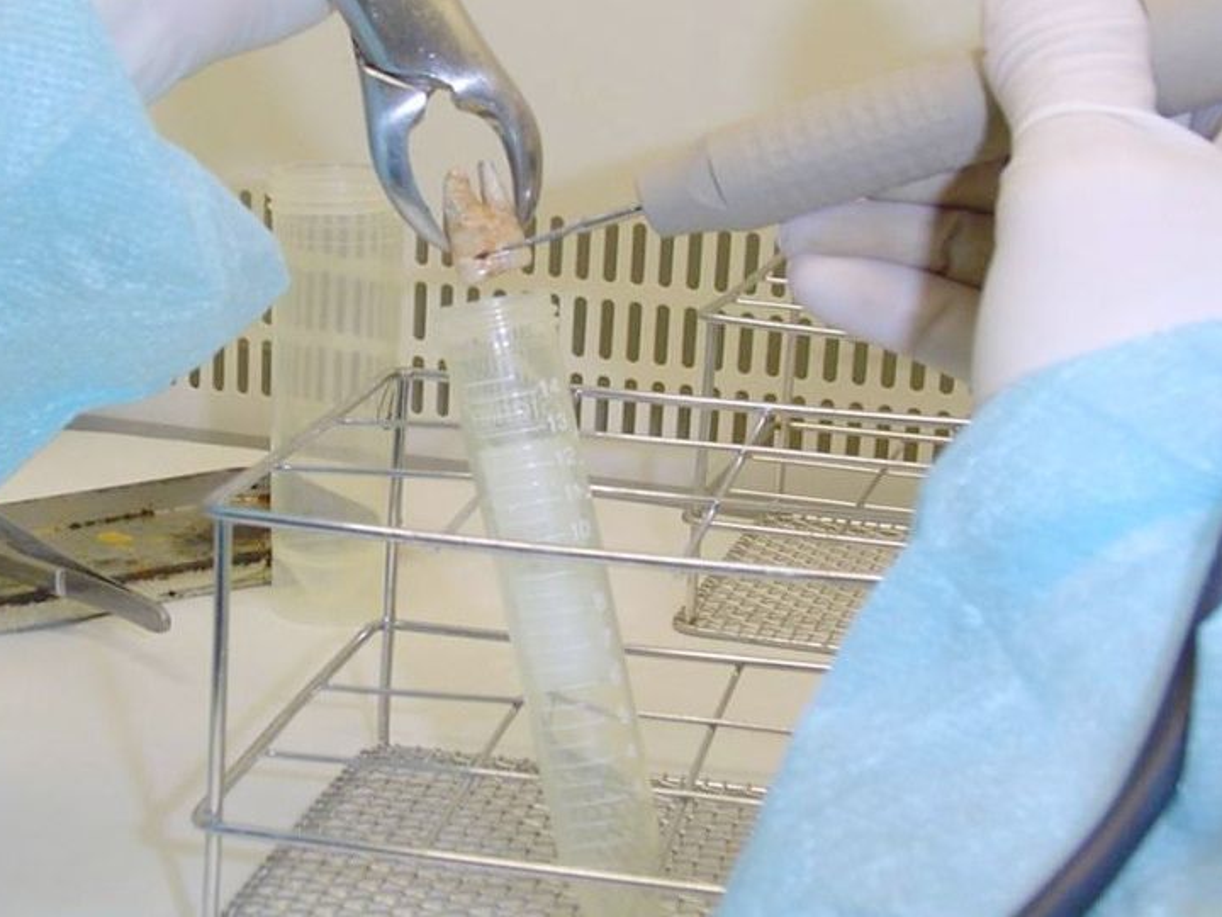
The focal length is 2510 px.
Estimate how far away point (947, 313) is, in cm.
45.6
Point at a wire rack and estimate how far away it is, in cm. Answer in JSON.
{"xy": [815, 481], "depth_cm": 66.4}
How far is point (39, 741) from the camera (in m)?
0.518
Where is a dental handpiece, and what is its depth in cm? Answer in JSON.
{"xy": [964, 121], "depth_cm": 41.5}
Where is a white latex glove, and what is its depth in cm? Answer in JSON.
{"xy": [1098, 192], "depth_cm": 36.9}
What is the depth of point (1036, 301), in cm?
36.8
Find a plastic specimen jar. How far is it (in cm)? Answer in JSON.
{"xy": [328, 374], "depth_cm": 59.2}
